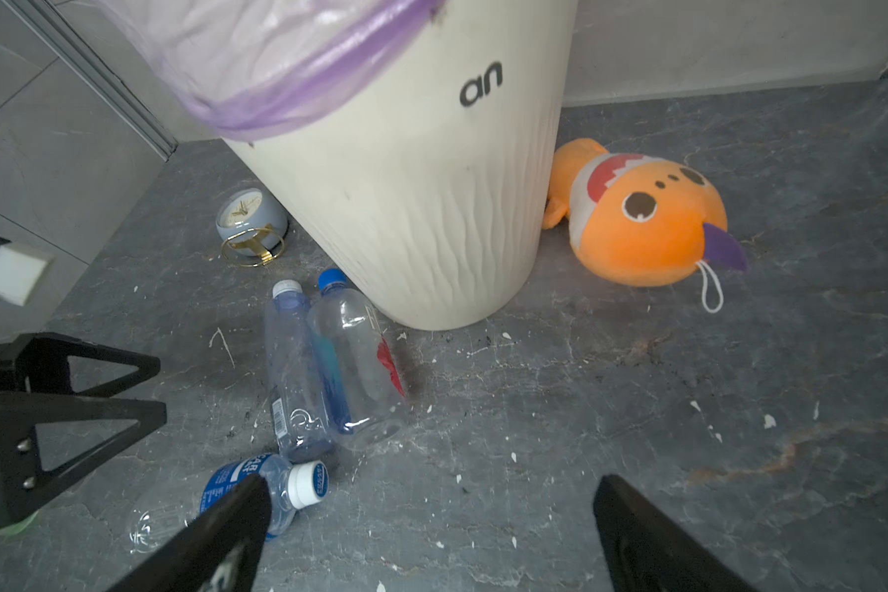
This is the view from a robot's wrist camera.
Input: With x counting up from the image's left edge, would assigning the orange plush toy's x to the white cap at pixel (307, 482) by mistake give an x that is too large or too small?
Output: too large
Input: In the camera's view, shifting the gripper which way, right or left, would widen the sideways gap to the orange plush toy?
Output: left
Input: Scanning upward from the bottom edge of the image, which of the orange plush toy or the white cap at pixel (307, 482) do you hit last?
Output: the orange plush toy
